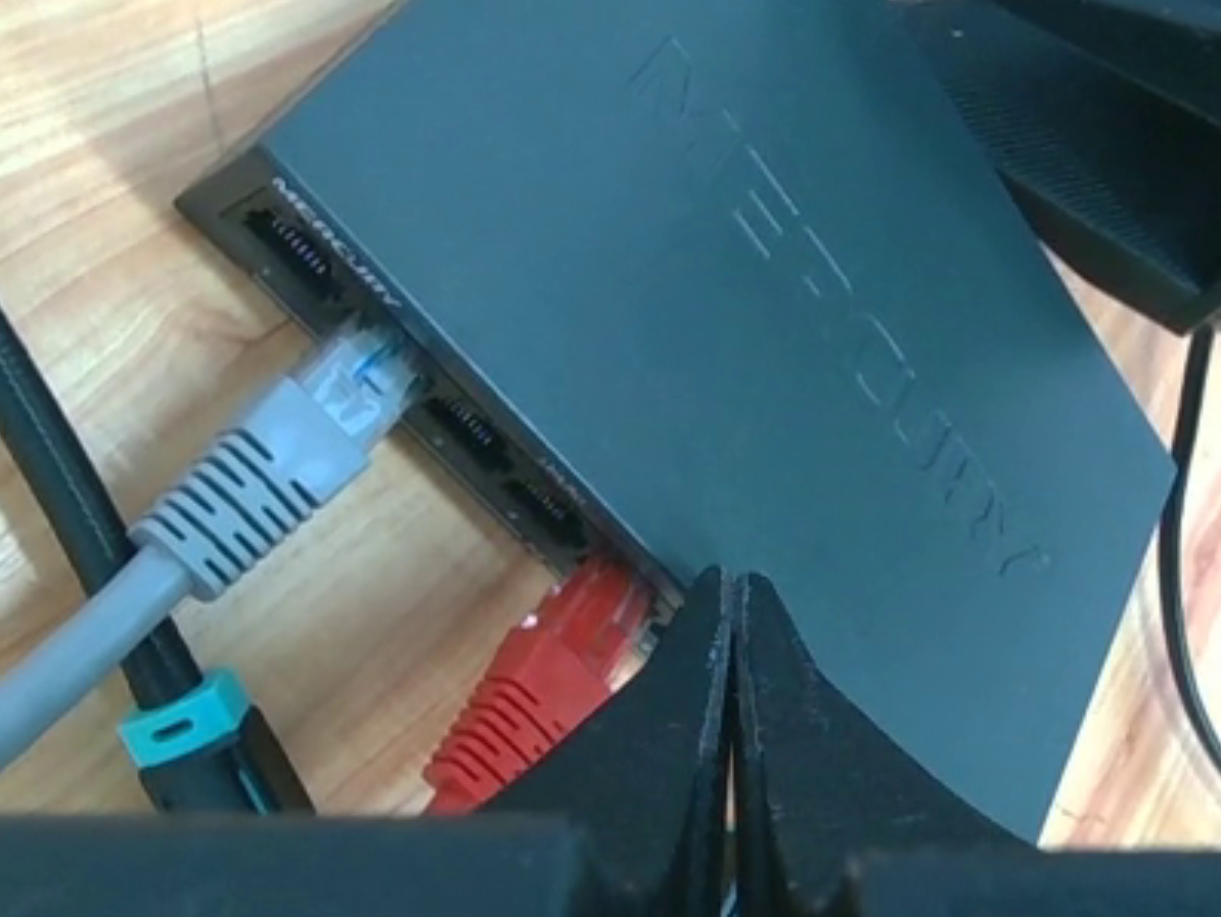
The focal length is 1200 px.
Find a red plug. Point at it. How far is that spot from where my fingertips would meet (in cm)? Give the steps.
Where the fingertips would meet: pixel (729, 597), depth ≈ 14.9 cm
Red plug: pixel (544, 685), depth ≈ 14.6 cm
Forward = object depth - fingertip depth = 14.6 - 14.9 = -0.3 cm
Right of the fingertips ≈ -2.2 cm
Down from the fingertips ≈ 1.0 cm
Straight-line distance = √(forward² + right² + down²) = √((-0.3)² + (-2.2)² + 1.0²) = 2.4 cm
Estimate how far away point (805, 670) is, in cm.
10.6
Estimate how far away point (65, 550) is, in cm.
12.0
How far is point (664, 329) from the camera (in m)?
0.15
